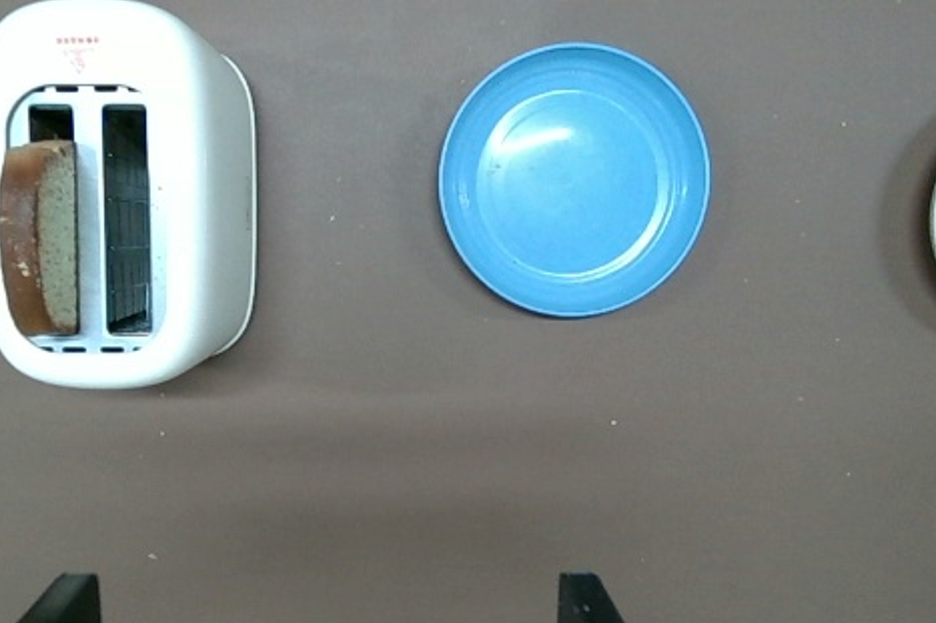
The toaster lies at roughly 16.8 inches from the camera.
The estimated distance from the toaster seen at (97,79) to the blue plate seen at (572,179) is 13.3 inches.
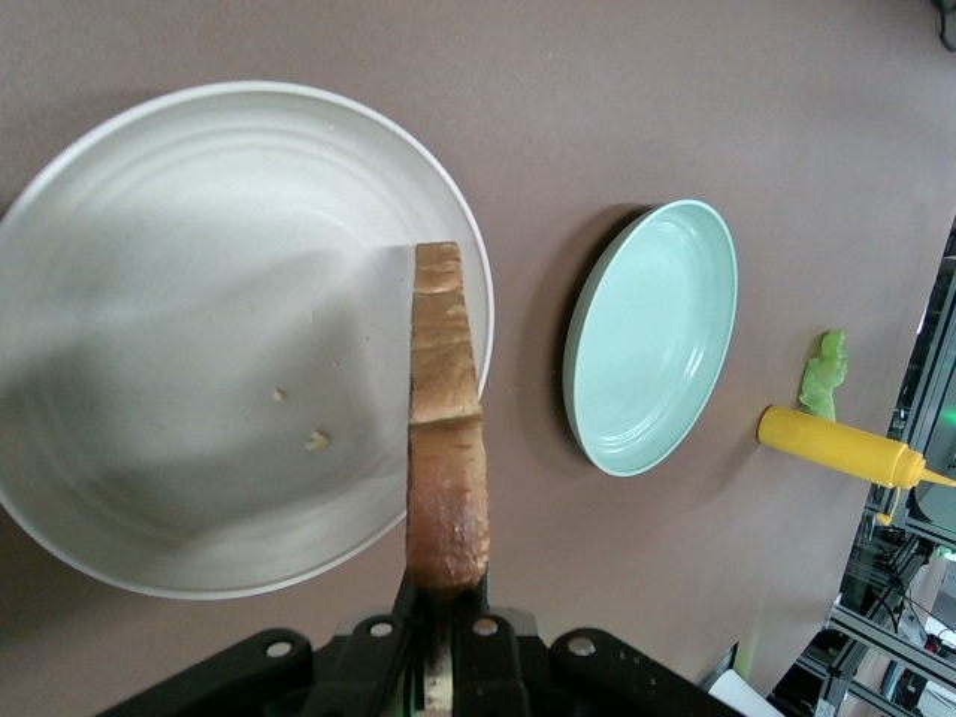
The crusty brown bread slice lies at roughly 5.0 inches from the camera.
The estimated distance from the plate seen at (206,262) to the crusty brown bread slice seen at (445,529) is 5.9 inches.
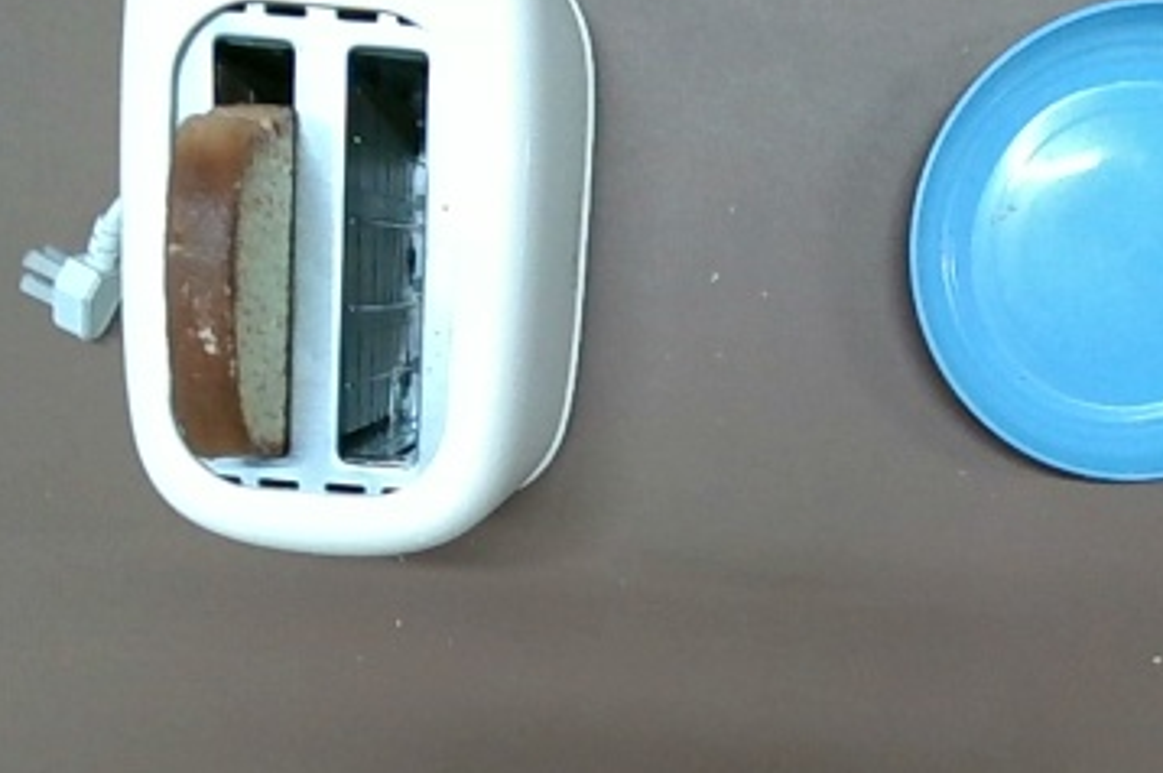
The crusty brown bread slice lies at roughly 13.6 inches from the camera.
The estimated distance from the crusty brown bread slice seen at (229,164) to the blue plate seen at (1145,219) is 14.7 inches.
